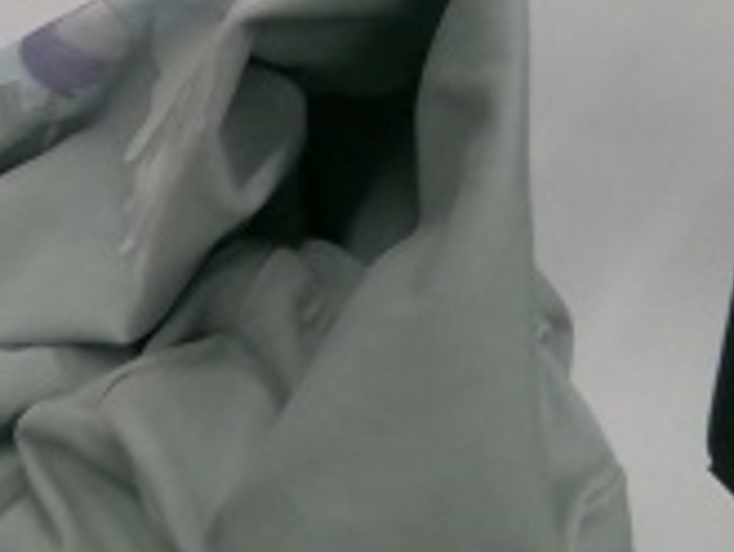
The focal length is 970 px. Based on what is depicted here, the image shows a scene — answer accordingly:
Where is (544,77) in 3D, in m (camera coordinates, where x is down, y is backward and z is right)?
(-0.079, -0.399, 0.069)

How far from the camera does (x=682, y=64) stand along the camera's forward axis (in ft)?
1.384

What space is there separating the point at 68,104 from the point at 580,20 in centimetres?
24.7

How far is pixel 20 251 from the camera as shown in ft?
0.811

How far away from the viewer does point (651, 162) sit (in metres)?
0.386

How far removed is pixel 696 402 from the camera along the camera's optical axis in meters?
0.331

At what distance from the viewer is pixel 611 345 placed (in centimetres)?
33.5

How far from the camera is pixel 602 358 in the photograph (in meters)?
0.332

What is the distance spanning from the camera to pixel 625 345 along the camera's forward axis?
336 mm

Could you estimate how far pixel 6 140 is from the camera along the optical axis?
0.828ft

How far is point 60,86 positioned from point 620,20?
0.870ft

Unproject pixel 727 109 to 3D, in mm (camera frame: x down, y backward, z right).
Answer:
(-67, -412, 140)

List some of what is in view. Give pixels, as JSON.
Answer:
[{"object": "cloth", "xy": [242, 411]}]
